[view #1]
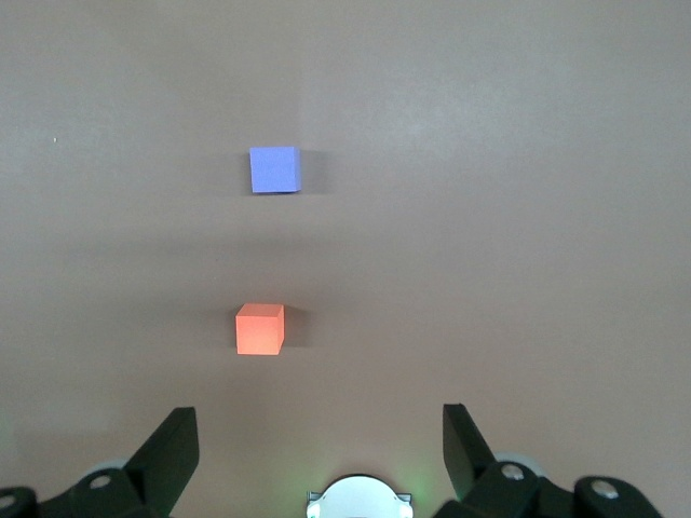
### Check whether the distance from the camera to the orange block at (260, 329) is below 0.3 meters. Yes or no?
No.

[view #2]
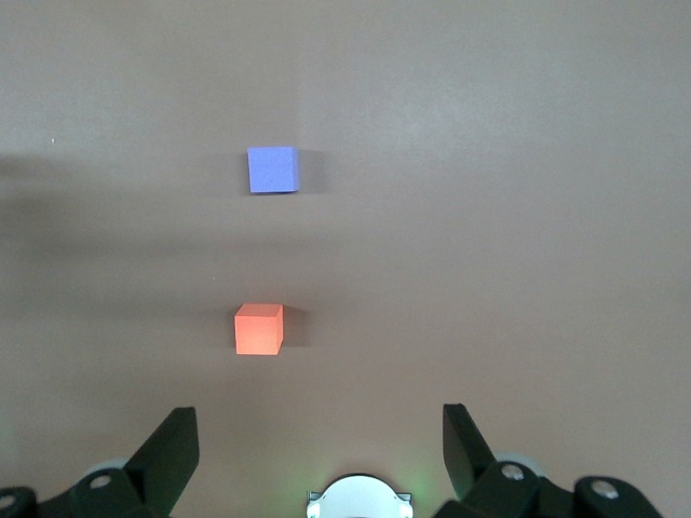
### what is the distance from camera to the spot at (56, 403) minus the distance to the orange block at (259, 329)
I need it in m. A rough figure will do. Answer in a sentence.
Depth-wise, the spot at (56, 403) exceeds the orange block at (259, 329) by 0.10 meters.

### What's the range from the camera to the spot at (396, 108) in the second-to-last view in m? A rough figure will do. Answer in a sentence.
Judging by eye, the spot at (396, 108) in the second-to-last view is 0.60 meters from the camera.

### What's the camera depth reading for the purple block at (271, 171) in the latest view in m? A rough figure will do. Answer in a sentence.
The purple block at (271, 171) in the latest view is at a depth of 0.57 meters.

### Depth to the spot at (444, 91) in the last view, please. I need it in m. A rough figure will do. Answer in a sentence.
Measured from the camera, the spot at (444, 91) in the last view is 0.59 meters away.

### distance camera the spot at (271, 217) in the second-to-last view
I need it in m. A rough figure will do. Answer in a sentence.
The distance from the camera to the spot at (271, 217) in the second-to-last view comes out to 0.64 meters.

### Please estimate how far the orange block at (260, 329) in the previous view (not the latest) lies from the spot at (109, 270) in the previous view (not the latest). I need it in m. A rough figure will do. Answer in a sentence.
Taking depth into account, the orange block at (260, 329) in the previous view (not the latest) and the spot at (109, 270) in the previous view (not the latest) are 0.27 meters apart.

